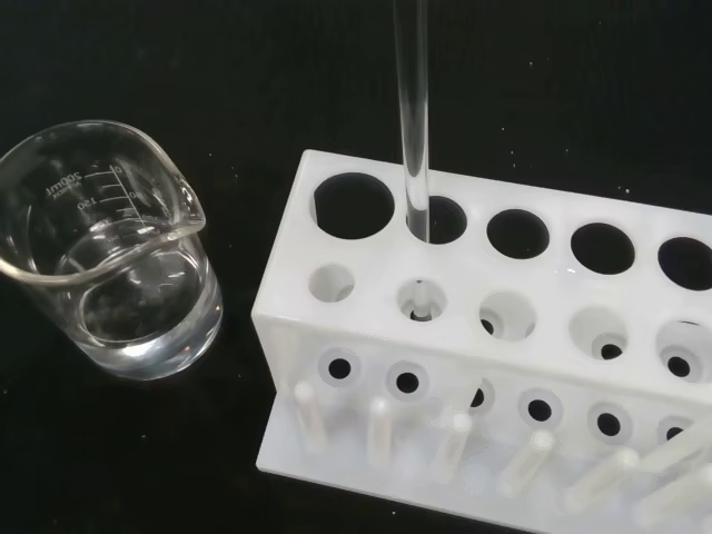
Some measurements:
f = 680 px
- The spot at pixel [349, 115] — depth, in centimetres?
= 37
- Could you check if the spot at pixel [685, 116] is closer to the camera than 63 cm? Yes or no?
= Yes.
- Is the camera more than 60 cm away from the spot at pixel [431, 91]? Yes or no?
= No.
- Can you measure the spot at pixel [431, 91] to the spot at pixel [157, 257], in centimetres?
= 20
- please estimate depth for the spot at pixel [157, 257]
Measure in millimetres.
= 244
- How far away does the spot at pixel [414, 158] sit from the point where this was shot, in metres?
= 0.20
